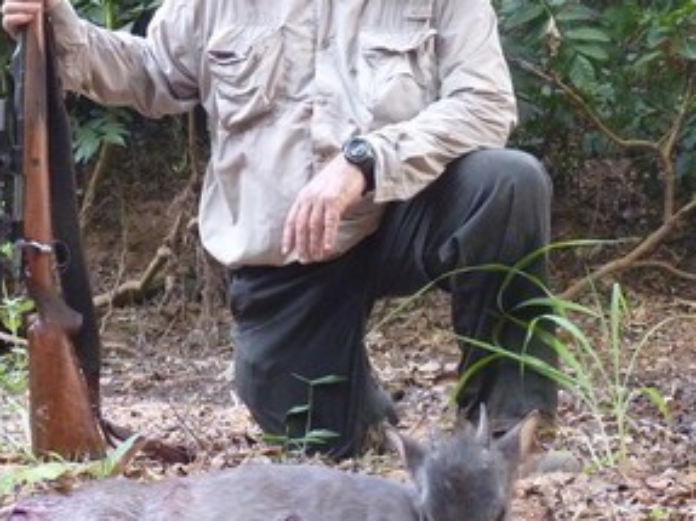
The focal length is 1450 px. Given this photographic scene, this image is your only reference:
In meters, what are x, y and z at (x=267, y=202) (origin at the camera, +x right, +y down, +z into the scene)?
(-0.25, -0.18, 4.44)

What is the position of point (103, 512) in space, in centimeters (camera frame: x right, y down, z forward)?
(-51, 53, 304)

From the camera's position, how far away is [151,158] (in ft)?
28.1

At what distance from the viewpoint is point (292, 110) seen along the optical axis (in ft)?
14.5

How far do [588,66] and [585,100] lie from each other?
58 cm

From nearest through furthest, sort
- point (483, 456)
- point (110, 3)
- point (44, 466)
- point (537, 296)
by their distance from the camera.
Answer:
point (483, 456), point (44, 466), point (537, 296), point (110, 3)

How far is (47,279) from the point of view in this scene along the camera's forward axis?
405cm

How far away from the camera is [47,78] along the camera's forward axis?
4160mm

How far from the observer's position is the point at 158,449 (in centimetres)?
433

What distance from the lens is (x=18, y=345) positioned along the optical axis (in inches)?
261

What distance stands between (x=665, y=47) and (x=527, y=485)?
125 inches

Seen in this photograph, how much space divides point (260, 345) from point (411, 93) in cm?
95

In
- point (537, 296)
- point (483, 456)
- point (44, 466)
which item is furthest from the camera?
point (537, 296)

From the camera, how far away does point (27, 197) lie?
4.07 m

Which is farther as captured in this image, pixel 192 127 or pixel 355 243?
pixel 192 127

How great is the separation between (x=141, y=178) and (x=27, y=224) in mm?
4580

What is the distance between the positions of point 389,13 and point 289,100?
41cm

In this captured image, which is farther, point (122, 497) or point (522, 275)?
point (522, 275)

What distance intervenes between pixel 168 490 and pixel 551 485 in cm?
118

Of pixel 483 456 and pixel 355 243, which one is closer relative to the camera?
pixel 483 456

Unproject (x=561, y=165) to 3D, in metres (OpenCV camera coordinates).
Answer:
(1.18, -0.52, 8.00)

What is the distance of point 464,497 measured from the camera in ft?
8.66

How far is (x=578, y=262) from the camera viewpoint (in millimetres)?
8048
